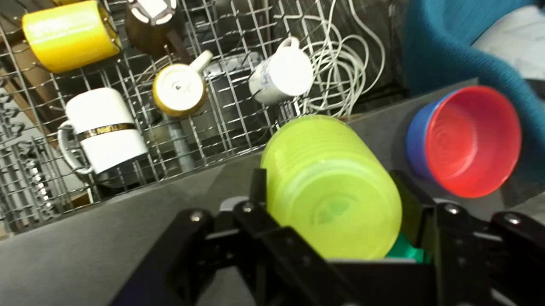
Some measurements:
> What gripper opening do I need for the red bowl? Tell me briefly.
A gripper closing on the red bowl needs an opening of about 11.9 centimetres.
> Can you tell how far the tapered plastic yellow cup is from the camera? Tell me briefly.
The camera is separated from the tapered plastic yellow cup by 13.6 centimetres.
